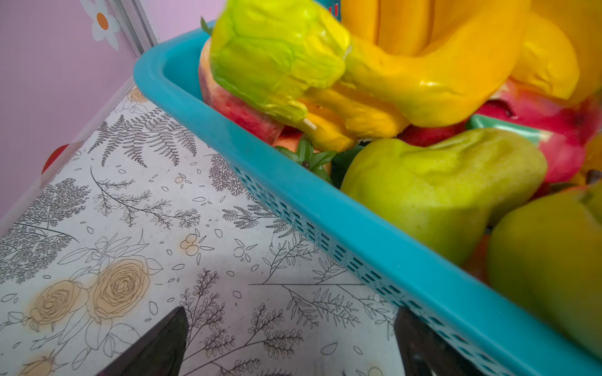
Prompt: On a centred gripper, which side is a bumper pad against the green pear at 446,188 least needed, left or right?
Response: Left.

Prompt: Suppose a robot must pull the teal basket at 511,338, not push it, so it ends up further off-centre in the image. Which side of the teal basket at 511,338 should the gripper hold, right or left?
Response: Right.

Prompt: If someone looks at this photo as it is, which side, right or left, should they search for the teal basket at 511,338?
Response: Right.

